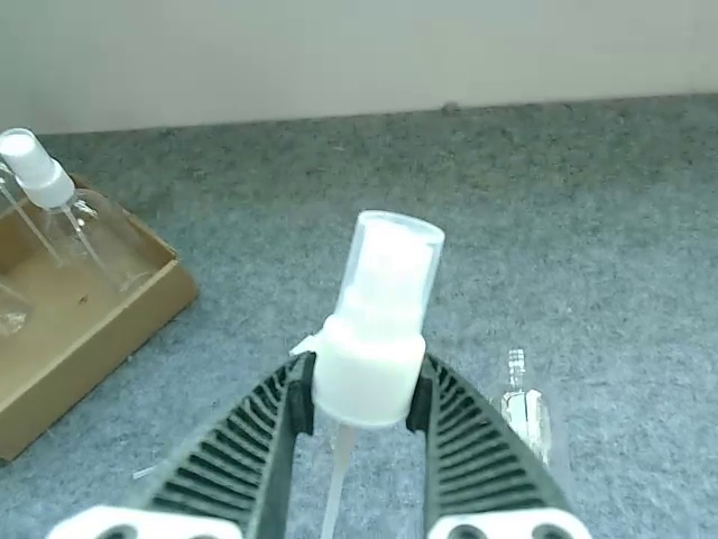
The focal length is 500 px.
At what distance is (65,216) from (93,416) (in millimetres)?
125

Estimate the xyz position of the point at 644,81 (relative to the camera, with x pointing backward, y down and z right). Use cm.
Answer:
(-41.3, -15.4, 22.2)

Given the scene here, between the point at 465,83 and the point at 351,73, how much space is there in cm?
9.5

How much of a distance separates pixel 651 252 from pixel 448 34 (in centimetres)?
21.7

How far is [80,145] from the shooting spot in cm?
47.4

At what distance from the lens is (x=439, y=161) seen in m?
0.406

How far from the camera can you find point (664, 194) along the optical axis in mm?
360

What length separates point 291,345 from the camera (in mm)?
326

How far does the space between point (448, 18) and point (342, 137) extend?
0.124m

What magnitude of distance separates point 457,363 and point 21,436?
0.260 m

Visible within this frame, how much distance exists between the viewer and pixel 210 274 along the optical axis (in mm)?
367

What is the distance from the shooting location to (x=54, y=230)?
0.291 metres

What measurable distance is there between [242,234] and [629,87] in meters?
0.336

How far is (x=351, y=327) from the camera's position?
0.110 meters

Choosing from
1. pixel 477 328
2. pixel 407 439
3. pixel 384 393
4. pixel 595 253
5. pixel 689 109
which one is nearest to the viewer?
pixel 384 393

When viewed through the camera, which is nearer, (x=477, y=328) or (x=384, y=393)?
(x=384, y=393)

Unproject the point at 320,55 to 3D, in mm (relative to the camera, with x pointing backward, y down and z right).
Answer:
(-409, -173, -41)

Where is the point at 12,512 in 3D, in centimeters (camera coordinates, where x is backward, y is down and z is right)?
(-28.5, 13.8, -20.5)

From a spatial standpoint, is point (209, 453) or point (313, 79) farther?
point (313, 79)

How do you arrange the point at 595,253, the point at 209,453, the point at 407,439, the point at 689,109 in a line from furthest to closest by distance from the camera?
the point at 689,109 → the point at 595,253 → the point at 407,439 → the point at 209,453

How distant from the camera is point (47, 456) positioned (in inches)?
11.91

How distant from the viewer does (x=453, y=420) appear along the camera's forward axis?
101 millimetres

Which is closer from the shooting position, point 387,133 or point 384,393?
point 384,393
